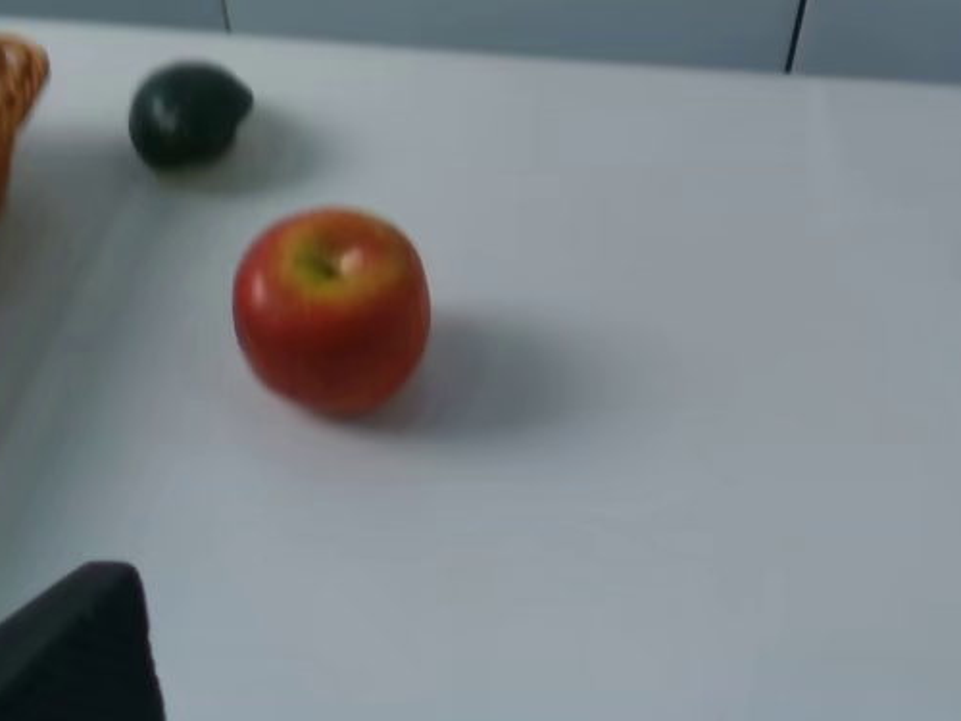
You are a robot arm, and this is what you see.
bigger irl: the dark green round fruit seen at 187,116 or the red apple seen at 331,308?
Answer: the red apple
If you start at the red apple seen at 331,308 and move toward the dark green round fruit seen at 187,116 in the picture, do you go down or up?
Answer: up
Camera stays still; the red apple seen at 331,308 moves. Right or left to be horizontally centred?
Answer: right
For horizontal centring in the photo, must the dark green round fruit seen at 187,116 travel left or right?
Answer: right
